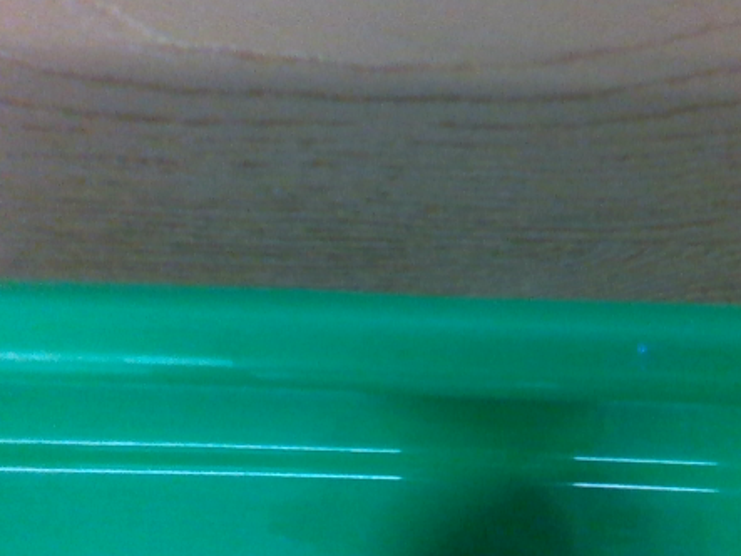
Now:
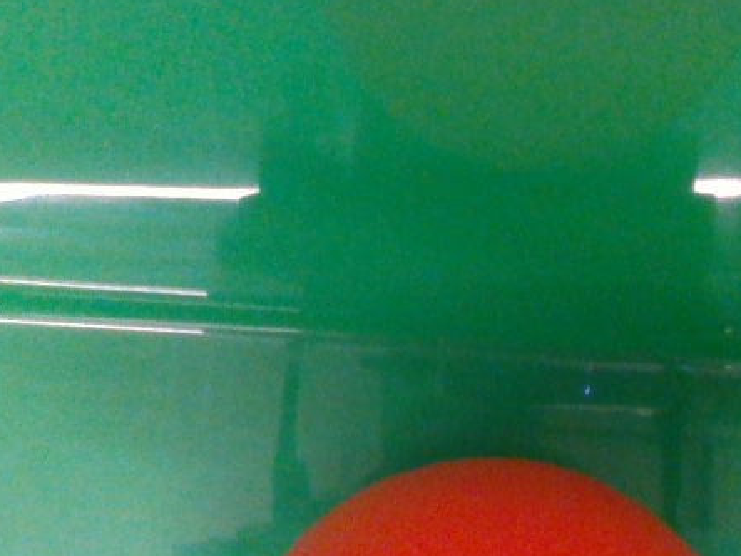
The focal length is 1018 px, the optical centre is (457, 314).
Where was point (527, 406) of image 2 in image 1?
[494, 517]
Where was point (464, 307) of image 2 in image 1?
[447, 448]
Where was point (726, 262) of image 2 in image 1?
[630, 410]
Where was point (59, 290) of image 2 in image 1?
[162, 447]
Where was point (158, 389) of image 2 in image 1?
[233, 515]
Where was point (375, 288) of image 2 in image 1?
[384, 437]
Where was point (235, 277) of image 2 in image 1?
[285, 433]
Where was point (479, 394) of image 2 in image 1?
[460, 510]
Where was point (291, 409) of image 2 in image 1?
[328, 525]
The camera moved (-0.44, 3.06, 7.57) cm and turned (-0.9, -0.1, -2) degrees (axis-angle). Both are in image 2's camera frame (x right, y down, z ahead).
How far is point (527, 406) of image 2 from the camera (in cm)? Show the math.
In image 1: (494, 517)
Lens distortion: small
Corrected for the turn = (494, 517) rotated by (0.9, 0.1, 2) degrees = (489, 502)
Disparity in y = 502 − 406 = 96 px
Pixels from centre = 502 − 314 = 188 px
Depth = (focal length × move down − pixels from centre × move ahead) ÷ disparity = (1018 × 3.06 − 188 × 7.57) ÷ 96 = (3115.08 − 1423.16) ÷ 96 = 1691.92 ÷ 96 = 17.6 cm
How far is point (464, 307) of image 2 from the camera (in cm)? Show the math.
In image 1: (447, 448)
Lens distortion: small
Corrected for the turn = (447, 448) rotated by (0.9, 0.1, 2) degrees = (444, 431)
Disparity in y = 431 − 307 = 124 px
Pixels from centre = 431 − 314 = 117 px
Depth = (focal length × move down − pixels from centre × move ahead) ÷ disparity = (1018 × 3.06 − 117 × 7.57) ÷ 124 = (3115.08 − 885.69) ÷ 124 = 2229.39 ÷ 124 = 18.0 cm
